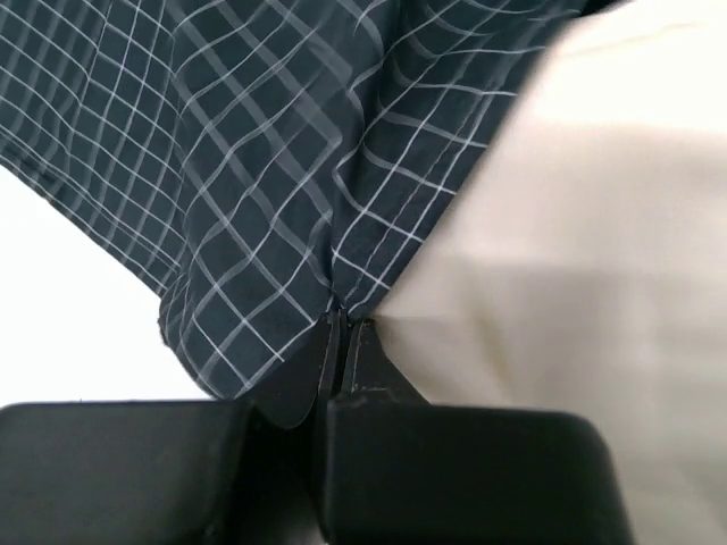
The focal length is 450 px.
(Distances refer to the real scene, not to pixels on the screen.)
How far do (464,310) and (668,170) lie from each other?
0.075m

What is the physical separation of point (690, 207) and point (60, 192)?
1.101 feet

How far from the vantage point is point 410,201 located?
0.157 meters

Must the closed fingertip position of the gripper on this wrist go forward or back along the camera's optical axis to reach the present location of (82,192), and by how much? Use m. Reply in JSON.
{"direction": "forward", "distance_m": 0.133}

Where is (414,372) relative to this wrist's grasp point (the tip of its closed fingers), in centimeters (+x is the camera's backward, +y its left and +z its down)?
(-1.7, -2.5, 1.9)

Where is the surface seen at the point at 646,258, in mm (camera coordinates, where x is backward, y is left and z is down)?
(-140, -90, -6)

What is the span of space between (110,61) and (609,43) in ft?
0.861

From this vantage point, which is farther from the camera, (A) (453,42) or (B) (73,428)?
(A) (453,42)

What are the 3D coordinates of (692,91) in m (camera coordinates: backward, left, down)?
(-0.129, -0.096, -0.054)

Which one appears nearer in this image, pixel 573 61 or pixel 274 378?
pixel 274 378

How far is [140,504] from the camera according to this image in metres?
0.029

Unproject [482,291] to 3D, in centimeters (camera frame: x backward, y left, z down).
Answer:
(-15.4, -4.1, 0.5)

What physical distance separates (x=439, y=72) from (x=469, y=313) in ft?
0.288

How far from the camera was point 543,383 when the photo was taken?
0.156 m

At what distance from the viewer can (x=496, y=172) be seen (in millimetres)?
149

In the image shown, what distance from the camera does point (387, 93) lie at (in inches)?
6.62

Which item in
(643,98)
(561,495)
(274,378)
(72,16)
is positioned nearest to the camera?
(561,495)

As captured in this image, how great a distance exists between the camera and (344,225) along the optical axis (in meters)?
0.160

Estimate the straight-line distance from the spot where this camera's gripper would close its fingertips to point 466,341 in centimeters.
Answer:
4.5

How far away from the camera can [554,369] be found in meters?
0.153

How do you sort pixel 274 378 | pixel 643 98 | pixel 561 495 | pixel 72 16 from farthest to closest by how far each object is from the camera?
pixel 72 16 > pixel 643 98 > pixel 274 378 > pixel 561 495

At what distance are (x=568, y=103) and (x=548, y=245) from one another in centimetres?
4.5

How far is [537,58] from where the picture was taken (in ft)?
0.472

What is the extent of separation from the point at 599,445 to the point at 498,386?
0.137 m

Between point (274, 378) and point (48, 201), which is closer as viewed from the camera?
point (274, 378)

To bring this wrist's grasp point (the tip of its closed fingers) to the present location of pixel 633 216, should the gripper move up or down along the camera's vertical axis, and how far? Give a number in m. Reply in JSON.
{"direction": "up", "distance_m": 0.036}

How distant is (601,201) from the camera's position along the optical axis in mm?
141
